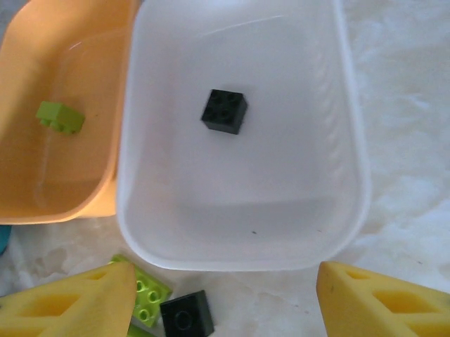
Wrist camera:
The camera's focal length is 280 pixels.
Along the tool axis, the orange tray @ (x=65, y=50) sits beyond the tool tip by 302 mm.
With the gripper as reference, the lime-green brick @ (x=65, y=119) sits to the left.
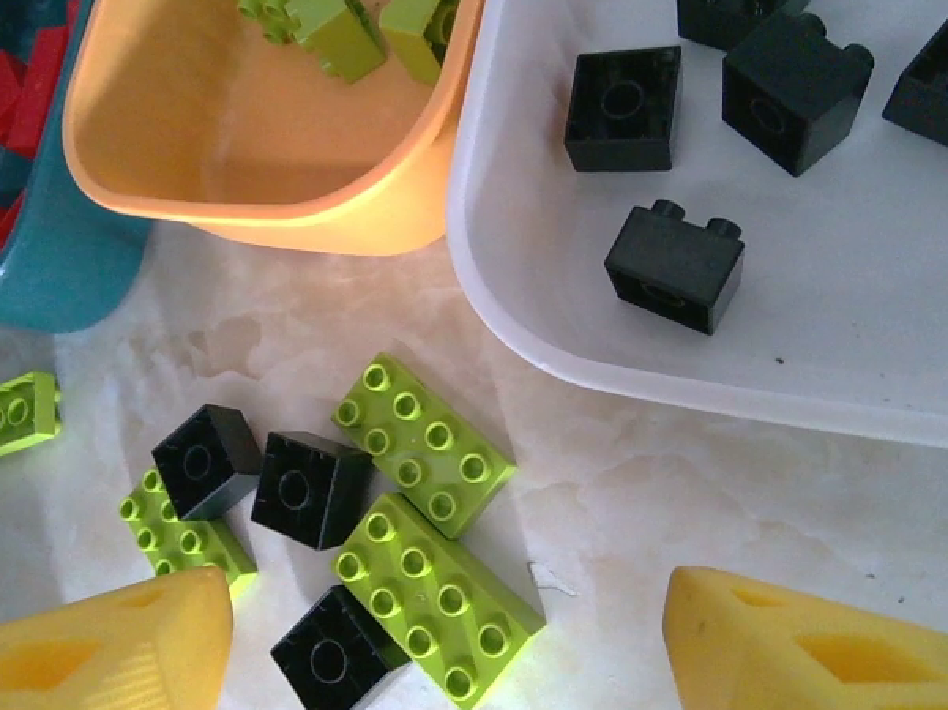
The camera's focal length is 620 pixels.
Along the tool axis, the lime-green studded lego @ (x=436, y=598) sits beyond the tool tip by 66 mm.
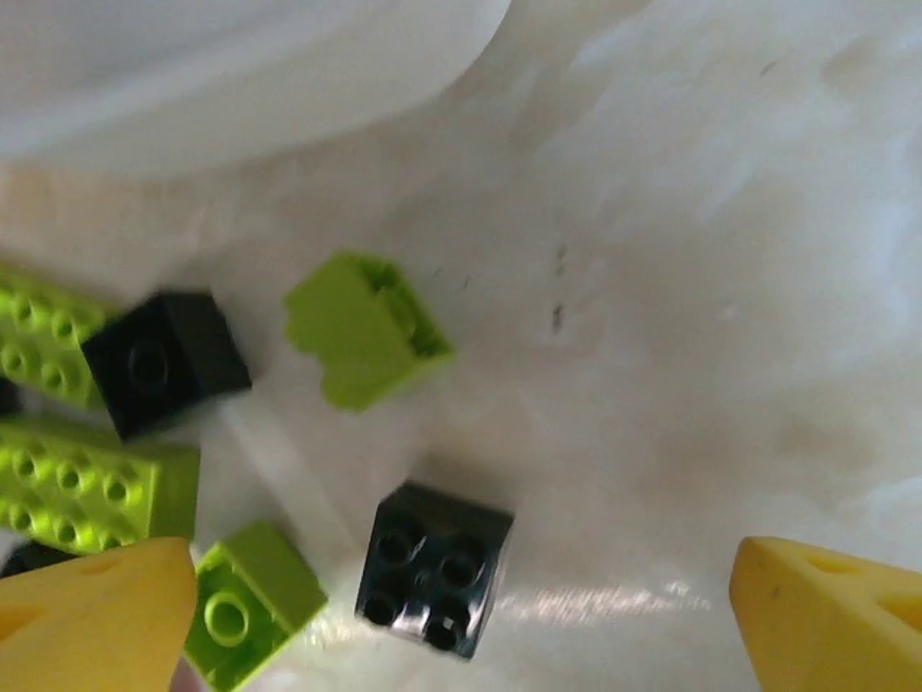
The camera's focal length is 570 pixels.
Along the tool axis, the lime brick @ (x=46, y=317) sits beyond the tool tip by 88 mm.
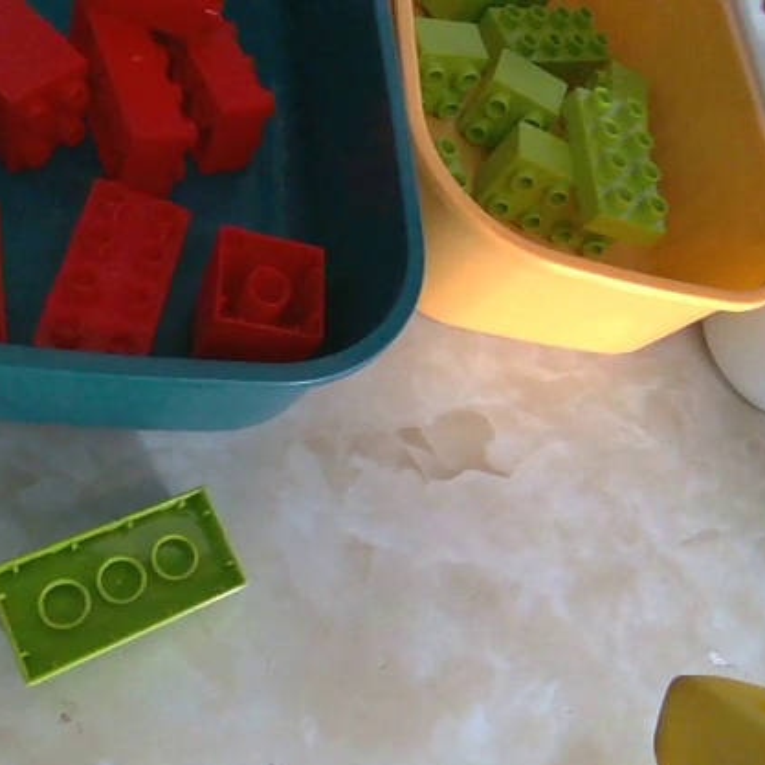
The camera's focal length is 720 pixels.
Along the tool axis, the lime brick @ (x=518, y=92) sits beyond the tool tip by 253 mm.
